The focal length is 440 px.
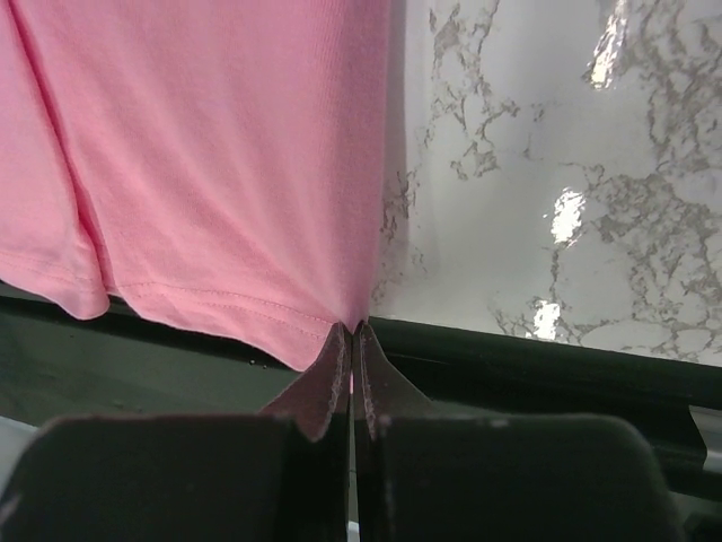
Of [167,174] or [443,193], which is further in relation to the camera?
[167,174]

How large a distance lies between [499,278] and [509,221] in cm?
2.0

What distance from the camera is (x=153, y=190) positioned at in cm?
15.5

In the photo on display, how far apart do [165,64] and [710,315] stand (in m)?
0.172

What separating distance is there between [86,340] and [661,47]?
10.61 inches

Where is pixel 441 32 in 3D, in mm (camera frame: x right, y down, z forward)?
(20, -57, 104)

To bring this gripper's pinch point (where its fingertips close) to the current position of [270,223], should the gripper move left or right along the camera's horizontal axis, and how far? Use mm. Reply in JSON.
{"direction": "left", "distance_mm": 27}

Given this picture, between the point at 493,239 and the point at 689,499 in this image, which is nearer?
the point at 493,239

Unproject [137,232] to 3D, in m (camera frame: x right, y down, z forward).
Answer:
(-0.084, -0.015, 0.167)

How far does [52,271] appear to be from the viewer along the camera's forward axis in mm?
197

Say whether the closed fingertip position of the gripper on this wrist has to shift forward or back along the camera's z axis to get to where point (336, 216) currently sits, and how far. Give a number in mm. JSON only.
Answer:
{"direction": "back", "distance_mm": 20}

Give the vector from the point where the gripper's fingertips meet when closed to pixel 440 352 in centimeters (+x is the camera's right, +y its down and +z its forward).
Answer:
(3.2, 0.9, 1.6)

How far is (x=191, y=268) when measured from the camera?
0.546ft

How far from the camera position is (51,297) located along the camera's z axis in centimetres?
20.4

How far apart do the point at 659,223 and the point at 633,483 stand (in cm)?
10.4

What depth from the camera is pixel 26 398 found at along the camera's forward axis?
0.305m

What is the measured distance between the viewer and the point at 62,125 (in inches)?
6.04

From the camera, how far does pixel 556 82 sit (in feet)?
0.336

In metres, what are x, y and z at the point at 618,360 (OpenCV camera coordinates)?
(0.084, 0.029, 0.142)

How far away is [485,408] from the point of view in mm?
169

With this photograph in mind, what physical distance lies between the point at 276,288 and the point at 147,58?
8.2cm

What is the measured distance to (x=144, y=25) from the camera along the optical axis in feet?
0.406

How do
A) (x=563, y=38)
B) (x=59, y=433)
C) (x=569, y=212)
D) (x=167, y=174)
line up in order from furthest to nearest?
(x=167, y=174)
(x=569, y=212)
(x=563, y=38)
(x=59, y=433)

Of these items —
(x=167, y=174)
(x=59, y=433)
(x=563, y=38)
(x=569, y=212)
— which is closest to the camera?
(x=59, y=433)

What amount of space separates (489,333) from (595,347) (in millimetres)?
33

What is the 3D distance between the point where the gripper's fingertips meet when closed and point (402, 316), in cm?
2.1

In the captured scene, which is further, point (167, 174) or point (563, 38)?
point (167, 174)
